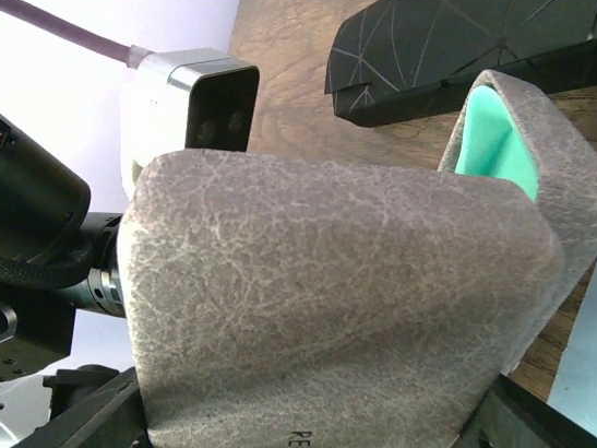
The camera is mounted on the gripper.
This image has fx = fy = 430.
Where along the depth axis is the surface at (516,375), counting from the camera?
approximately 0.147 m

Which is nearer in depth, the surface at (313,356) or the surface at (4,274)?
the surface at (313,356)

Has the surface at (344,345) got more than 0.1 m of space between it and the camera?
no

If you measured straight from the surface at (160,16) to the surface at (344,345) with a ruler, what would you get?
approximately 0.678 m

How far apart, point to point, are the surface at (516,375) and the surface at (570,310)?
approximately 0.030 m

